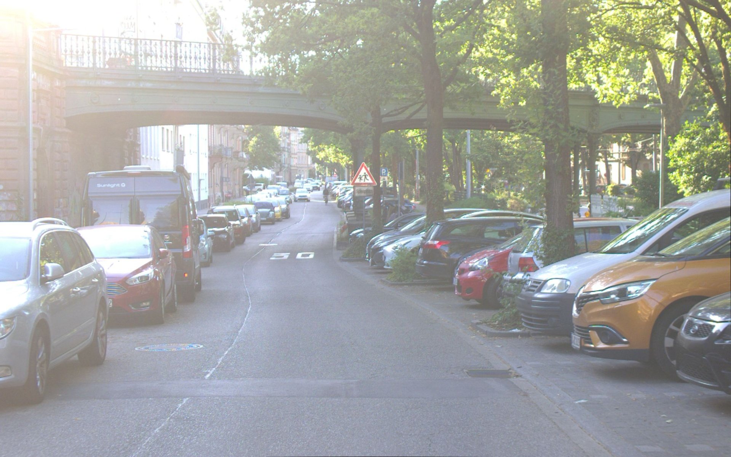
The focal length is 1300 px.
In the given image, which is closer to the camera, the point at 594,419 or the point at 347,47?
the point at 594,419

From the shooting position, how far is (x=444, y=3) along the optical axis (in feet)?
94.9

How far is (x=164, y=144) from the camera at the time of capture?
69.7 meters

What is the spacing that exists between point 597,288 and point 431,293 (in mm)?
13894

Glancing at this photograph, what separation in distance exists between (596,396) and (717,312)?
1.56m

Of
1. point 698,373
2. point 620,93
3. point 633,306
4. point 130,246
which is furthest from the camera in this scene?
point 620,93

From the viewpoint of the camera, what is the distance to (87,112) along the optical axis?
146 ft

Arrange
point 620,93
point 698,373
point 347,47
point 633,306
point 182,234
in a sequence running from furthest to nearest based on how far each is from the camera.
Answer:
point 620,93
point 347,47
point 182,234
point 633,306
point 698,373

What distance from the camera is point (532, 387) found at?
11.7m

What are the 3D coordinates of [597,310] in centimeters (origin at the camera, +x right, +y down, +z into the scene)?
(215, 79, 1196)

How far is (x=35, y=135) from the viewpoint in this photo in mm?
39655

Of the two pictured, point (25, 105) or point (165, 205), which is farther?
point (25, 105)

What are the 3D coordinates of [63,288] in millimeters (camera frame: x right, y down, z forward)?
(-2628, 560, 11446)

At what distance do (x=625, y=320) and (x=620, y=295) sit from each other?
28 centimetres

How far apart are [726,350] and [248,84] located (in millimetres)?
40132

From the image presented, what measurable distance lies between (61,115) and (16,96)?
3780 mm

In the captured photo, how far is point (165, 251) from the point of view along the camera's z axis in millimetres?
19658

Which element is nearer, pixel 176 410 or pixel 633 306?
pixel 176 410

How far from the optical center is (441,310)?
21.5 m

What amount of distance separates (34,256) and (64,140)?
32.8 meters

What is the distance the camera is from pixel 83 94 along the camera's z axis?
1755 inches

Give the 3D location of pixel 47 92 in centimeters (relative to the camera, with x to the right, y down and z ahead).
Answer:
(-985, -405, 4063)

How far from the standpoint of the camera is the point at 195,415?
992cm
